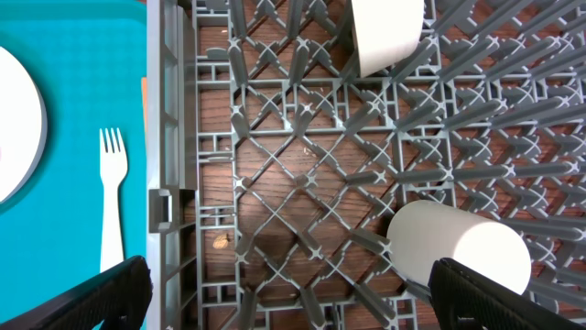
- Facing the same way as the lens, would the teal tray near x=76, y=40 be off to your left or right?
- left
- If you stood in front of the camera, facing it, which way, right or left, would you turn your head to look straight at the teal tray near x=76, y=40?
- right
